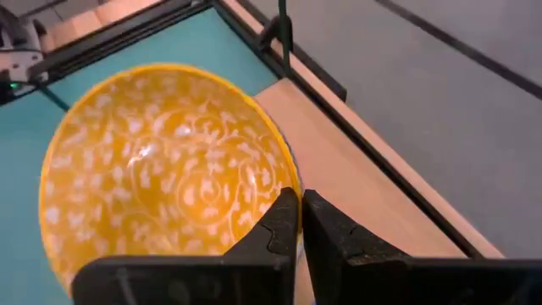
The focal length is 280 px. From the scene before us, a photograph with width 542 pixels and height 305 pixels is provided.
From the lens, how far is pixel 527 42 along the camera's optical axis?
1.427m

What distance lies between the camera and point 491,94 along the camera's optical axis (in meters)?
1.312

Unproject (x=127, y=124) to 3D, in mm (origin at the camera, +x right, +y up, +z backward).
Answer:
(-74, 15, -139)

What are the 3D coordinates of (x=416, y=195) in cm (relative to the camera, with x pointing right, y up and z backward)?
(13.6, -3.9, -25.8)

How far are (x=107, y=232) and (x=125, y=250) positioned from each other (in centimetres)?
1.3

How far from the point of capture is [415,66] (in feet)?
4.752

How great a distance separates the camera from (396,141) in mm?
1253

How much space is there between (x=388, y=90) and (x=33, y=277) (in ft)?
4.789

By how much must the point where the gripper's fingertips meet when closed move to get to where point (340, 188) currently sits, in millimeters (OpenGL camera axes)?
(54, -14, -149)

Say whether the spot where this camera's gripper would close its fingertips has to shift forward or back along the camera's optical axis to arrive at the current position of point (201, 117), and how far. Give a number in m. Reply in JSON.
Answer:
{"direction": "forward", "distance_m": 0.029}

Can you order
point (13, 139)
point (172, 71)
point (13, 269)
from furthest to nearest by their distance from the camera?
point (13, 139)
point (13, 269)
point (172, 71)

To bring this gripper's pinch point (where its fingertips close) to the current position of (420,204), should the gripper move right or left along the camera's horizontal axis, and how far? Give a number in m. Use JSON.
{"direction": "right", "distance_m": 0.125}

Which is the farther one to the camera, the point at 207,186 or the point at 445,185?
the point at 445,185

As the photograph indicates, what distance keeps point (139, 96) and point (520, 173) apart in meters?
1.477

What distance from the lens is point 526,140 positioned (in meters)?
1.185

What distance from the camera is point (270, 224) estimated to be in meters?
0.074

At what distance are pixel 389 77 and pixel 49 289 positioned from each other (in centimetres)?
152.2

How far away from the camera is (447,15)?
159.2 centimetres

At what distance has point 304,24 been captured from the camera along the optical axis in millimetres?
1704

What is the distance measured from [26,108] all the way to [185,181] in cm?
45.0

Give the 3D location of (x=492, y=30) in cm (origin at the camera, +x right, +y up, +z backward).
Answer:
(120.9, 67.7, -149.2)

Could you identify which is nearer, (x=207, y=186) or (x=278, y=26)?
(x=207, y=186)

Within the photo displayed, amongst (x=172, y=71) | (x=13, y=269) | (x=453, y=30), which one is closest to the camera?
(x=172, y=71)

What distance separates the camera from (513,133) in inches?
47.52

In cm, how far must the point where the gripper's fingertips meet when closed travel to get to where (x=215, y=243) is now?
5.6

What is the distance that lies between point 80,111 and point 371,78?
4.909ft
